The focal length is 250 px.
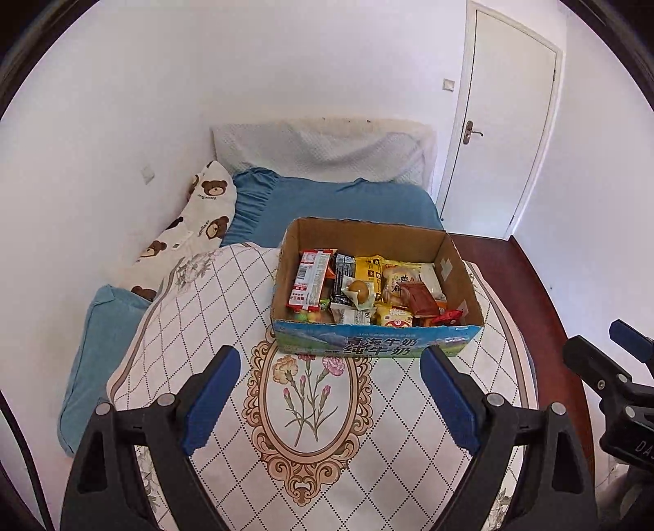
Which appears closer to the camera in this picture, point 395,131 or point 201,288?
point 201,288

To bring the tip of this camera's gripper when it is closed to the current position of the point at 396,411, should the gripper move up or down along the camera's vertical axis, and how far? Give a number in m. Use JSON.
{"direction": "down", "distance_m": 0.175}

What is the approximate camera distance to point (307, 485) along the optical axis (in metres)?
0.277

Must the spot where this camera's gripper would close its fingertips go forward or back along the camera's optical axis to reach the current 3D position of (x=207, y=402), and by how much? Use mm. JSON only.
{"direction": "back", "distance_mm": 54}

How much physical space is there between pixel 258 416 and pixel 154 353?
10.04 inches

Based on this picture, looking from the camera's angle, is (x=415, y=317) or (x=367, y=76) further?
(x=367, y=76)

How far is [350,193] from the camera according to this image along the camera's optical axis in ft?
4.774

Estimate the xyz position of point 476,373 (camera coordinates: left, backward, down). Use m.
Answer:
(-0.267, -0.376, 0.176)

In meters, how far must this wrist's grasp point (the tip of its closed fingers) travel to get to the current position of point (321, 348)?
0.262

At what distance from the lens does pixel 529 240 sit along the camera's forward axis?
162.9cm

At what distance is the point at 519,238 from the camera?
177.0 cm

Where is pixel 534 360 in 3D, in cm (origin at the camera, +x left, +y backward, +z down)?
(-130.5, -113.6, 53.4)

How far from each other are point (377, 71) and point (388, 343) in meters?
1.542

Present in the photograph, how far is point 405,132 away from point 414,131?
2.36 inches

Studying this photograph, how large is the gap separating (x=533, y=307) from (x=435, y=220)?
1.085 metres

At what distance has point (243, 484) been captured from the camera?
0.267 m

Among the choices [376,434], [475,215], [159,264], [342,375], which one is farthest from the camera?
[475,215]

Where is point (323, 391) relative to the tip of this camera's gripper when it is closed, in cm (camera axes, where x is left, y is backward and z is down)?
(0.9, -24.7, 15.1)

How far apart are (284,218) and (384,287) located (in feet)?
3.076

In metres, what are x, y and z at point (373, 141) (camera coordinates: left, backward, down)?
(-0.278, -1.407, -0.847)

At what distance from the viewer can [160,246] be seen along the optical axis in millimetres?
1000

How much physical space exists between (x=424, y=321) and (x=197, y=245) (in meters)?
1.067

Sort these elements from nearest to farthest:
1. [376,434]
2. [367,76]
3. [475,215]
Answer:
[376,434]
[367,76]
[475,215]

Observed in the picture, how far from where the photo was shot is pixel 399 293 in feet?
1.547

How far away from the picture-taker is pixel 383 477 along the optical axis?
0.280 meters

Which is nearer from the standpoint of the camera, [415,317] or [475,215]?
[415,317]

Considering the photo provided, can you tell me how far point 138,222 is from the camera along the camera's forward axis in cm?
90.4
